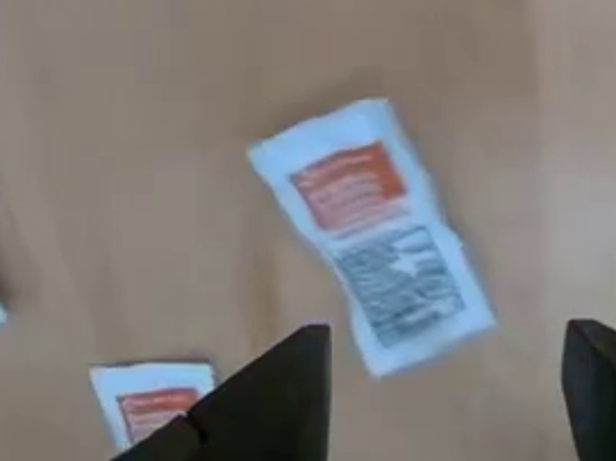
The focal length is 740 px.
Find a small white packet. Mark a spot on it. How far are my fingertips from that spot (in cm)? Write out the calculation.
Where the fingertips would meet: pixel (444, 348), depth ≈ 10.9 cm
Small white packet: pixel (337, 164), depth ≈ 15.6 cm
Ahead = object depth - fingertip depth = 15.6 - 10.9 = 4.7 cm
Right of the fingertips ≈ -1.8 cm
Down from the fingertips ≈ -3.1 cm
Straight-line distance = √(ahead² + right² + down²) = √(4.7² + (-1.8)² + (-3.1)²) = 5.9 cm
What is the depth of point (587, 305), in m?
0.166
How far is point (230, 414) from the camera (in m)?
0.074
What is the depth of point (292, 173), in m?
0.157
